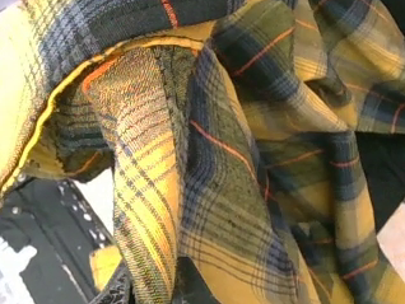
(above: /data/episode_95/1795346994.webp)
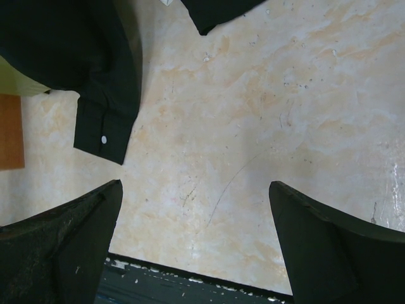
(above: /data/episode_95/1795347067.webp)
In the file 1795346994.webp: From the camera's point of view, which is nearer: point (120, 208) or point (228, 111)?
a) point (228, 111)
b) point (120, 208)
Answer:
b) point (120, 208)
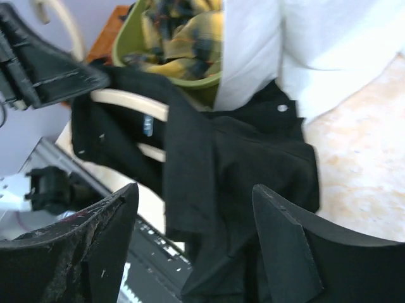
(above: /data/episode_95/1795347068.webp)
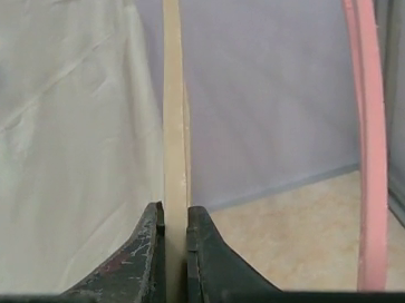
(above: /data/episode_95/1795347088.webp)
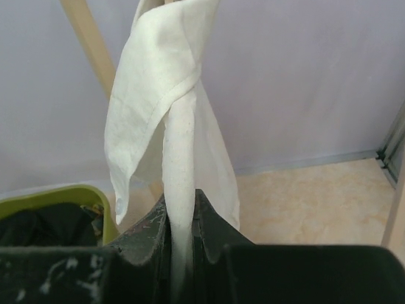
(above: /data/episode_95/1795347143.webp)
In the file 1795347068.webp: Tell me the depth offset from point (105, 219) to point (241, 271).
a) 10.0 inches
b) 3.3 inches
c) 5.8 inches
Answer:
a) 10.0 inches
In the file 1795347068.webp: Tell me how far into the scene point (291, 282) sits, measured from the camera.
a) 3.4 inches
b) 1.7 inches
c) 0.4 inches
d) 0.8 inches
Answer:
a) 3.4 inches
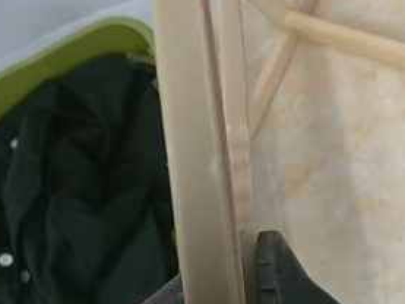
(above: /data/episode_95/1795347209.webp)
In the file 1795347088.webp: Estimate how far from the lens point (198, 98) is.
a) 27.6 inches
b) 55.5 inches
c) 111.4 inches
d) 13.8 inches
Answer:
a) 27.6 inches
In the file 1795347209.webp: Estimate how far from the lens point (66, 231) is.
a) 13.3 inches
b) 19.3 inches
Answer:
b) 19.3 inches
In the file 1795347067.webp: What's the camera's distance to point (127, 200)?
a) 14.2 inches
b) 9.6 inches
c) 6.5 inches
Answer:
a) 14.2 inches
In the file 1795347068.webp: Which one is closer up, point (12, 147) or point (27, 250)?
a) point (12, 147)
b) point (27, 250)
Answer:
b) point (27, 250)
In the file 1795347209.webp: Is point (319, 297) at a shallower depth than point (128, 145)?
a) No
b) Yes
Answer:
b) Yes
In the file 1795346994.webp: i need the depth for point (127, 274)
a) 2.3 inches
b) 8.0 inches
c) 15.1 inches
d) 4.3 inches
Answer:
d) 4.3 inches
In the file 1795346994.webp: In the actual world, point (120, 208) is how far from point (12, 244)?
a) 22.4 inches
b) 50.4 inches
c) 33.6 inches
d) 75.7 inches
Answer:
a) 22.4 inches
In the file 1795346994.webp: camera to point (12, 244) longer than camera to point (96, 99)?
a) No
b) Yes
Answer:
b) Yes
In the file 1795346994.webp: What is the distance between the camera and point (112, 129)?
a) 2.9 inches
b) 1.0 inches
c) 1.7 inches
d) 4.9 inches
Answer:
d) 4.9 inches
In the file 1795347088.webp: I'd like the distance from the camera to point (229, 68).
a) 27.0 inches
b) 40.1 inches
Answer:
a) 27.0 inches
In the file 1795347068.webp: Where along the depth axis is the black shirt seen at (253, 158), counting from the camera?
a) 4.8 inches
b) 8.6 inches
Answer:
b) 8.6 inches
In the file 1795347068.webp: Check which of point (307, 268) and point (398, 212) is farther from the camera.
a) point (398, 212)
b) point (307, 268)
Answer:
a) point (398, 212)
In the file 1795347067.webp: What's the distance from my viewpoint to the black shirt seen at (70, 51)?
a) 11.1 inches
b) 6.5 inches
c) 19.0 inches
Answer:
a) 11.1 inches
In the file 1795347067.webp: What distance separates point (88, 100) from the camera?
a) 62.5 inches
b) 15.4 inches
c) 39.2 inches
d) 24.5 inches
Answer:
b) 15.4 inches
